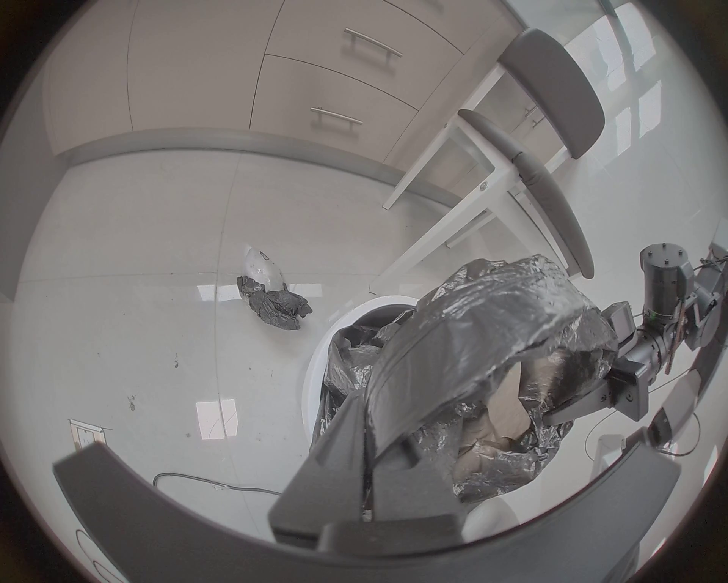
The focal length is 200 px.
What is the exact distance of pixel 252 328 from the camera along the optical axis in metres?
0.360

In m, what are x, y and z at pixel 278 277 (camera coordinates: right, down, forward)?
(-0.172, -0.030, 0.374)

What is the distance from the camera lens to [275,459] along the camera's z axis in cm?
28.0

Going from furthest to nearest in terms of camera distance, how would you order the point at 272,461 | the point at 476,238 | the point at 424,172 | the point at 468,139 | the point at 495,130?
the point at 476,238
the point at 424,172
the point at 468,139
the point at 272,461
the point at 495,130

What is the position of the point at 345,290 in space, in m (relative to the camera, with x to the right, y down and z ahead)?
(-0.047, -0.006, 0.497)

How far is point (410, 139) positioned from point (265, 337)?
28.59 inches

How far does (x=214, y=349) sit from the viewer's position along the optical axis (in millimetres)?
311

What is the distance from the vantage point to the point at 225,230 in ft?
1.316

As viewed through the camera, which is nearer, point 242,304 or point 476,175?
point 242,304

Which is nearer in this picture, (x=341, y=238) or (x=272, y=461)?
(x=272, y=461)

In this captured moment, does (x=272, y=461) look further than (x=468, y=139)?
No

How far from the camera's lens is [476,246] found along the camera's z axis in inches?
38.58

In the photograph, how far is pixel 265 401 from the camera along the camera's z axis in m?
0.320

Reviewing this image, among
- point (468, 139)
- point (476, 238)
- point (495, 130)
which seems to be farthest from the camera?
point (476, 238)

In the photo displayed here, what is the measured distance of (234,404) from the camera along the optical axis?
29.0 cm

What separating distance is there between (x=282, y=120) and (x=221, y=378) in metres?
0.653

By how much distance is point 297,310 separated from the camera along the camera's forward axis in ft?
1.113

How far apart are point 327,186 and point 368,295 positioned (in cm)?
40.2

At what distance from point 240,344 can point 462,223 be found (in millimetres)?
456

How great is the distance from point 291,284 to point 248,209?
24.3 cm

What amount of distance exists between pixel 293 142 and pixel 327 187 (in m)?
0.192

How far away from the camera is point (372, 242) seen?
0.605 m

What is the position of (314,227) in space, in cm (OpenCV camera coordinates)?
(-14.0, -18.0, 52.5)
